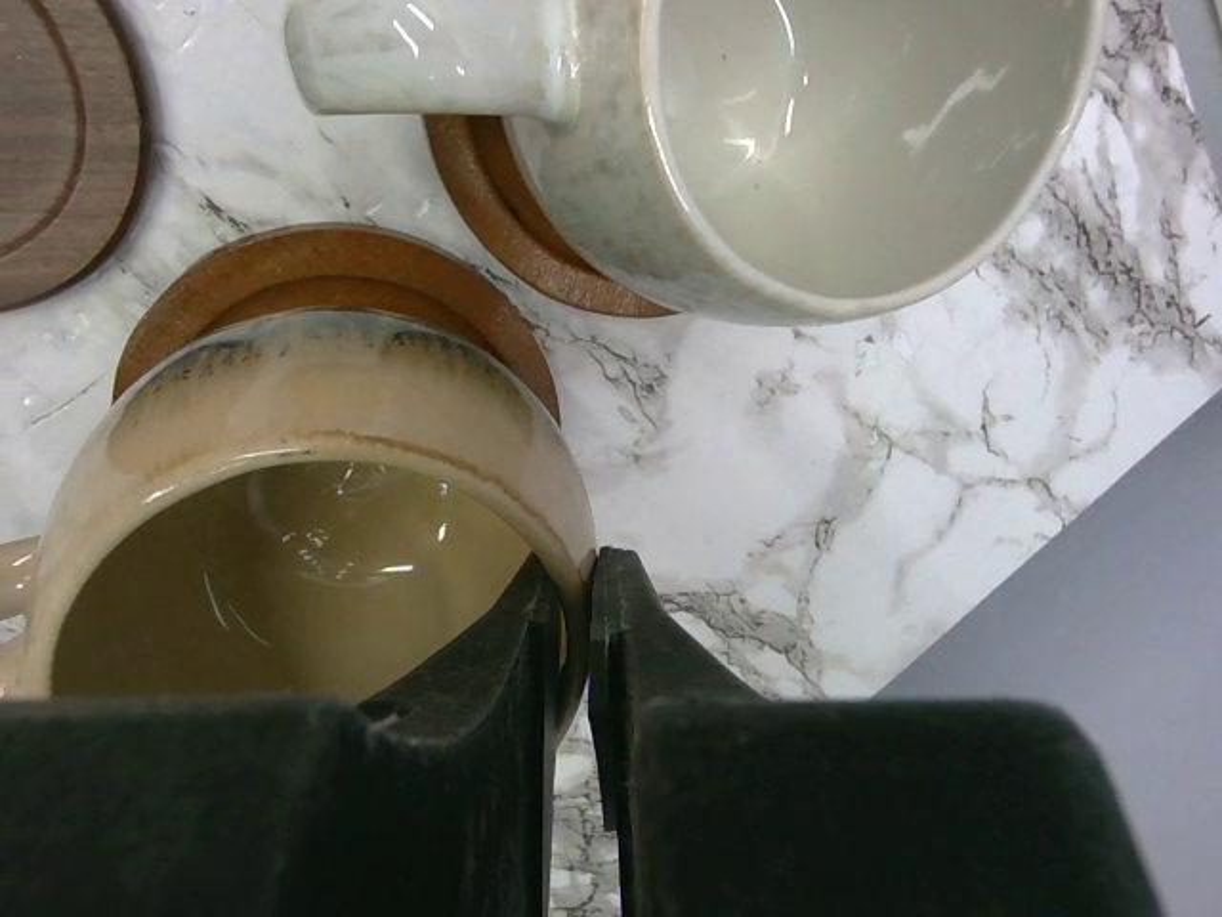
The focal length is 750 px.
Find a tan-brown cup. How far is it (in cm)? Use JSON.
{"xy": [312, 497], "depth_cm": 17.0}
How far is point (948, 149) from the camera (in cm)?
13.6
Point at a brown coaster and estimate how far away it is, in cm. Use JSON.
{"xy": [472, 153], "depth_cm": 17.5}
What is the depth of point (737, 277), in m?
0.114
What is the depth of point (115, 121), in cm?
15.5
